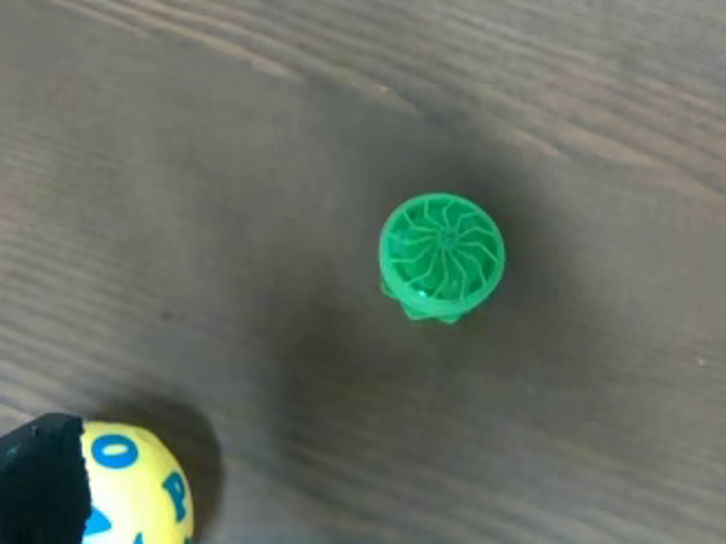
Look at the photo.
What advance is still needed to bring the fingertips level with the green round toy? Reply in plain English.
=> About 18.7 cm, forward only.
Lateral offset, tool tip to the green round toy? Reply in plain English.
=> From here, 0.9 cm to the right.
